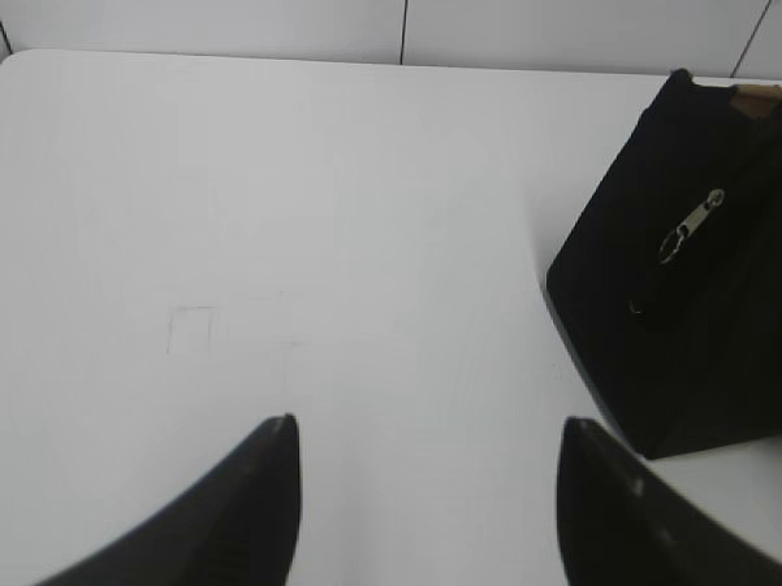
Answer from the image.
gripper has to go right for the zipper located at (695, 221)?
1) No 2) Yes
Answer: 2
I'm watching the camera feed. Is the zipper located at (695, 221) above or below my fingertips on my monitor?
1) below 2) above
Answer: 2
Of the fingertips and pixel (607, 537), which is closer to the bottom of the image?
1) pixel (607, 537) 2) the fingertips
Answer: 1
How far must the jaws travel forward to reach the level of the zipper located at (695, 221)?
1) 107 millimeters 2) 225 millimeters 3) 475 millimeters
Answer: 2
